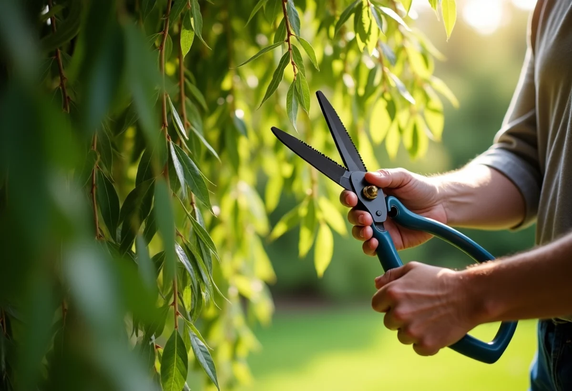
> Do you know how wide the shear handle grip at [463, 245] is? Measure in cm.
10.8 centimetres.
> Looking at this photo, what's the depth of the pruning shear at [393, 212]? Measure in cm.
88.7 centimetres.
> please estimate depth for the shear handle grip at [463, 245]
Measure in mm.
863 millimetres.
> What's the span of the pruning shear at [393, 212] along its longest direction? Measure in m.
0.349 metres.
